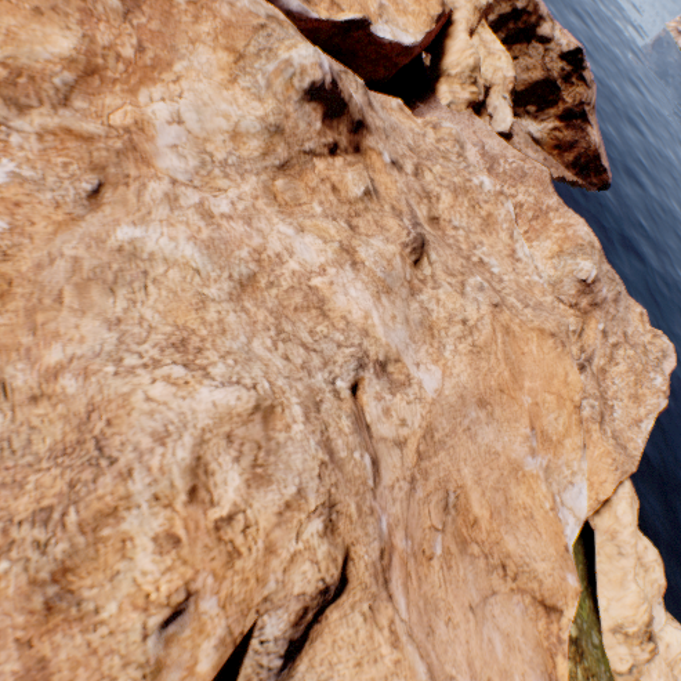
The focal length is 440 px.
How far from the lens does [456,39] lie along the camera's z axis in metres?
37.4

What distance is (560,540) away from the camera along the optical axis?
19.1 meters

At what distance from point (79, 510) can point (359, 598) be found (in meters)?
7.84

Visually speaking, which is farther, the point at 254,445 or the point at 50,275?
the point at 50,275

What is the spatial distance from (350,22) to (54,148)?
833 inches

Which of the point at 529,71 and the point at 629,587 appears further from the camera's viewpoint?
the point at 529,71

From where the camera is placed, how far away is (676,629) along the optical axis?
1401 inches

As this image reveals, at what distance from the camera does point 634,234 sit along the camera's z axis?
207 feet

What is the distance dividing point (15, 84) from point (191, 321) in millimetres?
9261

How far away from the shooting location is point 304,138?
19.5m

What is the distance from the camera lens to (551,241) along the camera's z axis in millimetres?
35457

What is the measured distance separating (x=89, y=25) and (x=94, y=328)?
1141cm

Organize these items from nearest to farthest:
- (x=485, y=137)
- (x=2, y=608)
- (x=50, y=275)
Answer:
(x=2, y=608) → (x=50, y=275) → (x=485, y=137)

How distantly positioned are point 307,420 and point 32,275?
8.69 metres

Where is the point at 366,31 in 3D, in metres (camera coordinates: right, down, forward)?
(1.83, -20.93, 28.33)

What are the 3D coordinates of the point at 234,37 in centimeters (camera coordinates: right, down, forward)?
(-467, -1348, 1912)

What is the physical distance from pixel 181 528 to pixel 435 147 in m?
26.3

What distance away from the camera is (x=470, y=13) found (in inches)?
1476

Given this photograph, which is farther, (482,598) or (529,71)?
(529,71)

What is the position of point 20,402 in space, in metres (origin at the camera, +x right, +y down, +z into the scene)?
(-7.72, 1.45, 11.52)

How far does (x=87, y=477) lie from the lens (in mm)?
10450

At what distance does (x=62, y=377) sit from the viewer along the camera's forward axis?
1184cm

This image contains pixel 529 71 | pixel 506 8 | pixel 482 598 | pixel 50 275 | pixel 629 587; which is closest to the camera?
pixel 50 275
